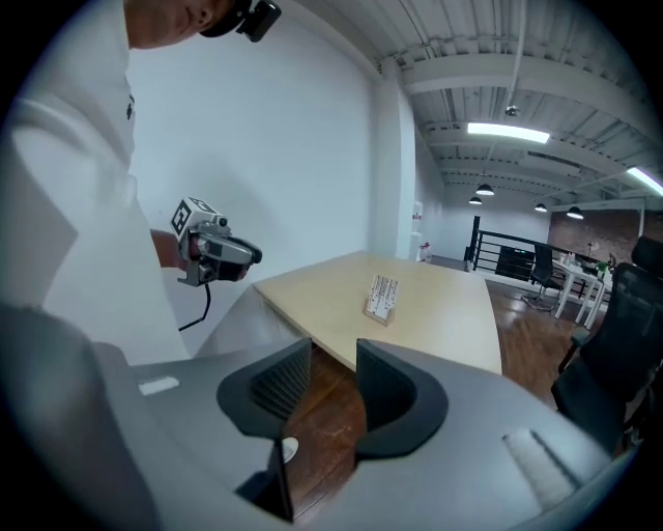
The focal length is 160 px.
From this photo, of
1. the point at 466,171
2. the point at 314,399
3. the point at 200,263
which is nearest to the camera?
the point at 200,263

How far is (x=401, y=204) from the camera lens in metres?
1.412

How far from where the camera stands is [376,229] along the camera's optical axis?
63.45 inches

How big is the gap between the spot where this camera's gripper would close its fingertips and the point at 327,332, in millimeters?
386

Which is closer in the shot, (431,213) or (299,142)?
(299,142)

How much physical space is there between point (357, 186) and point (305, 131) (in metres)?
0.629

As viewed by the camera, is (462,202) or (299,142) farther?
(462,202)

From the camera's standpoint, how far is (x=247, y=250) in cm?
24.2

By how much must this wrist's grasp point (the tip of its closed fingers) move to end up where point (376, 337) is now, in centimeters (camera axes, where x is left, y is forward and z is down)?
(-13.7, 32.2, 16.2)

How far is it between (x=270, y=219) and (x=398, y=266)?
0.872 m

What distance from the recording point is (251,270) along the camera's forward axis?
2.480 ft

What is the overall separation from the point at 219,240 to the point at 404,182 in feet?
5.471

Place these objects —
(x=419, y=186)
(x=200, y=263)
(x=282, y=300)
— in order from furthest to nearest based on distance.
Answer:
(x=419, y=186) → (x=282, y=300) → (x=200, y=263)

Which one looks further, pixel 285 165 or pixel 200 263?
pixel 285 165

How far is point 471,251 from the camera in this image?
9.782 ft

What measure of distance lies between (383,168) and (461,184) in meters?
4.197

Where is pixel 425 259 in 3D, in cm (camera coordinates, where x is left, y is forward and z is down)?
(-186.6, 288.5, -10.0)

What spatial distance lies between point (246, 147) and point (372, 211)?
4.024 ft

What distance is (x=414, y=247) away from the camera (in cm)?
206.7

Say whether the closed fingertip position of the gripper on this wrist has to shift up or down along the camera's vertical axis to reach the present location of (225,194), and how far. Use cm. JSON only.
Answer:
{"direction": "up", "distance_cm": 36.9}

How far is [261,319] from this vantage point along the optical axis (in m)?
0.849

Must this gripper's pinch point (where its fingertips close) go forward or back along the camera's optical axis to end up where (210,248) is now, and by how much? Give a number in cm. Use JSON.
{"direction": "forward", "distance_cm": 12.6}

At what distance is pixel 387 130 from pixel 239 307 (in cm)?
194.8

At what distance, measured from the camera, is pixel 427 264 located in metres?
1.054

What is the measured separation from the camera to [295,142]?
2.495ft

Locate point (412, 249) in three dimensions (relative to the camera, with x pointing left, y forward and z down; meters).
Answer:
(-1.137, 2.072, -0.218)

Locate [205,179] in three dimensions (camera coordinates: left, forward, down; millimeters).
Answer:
(541, 509, -361)
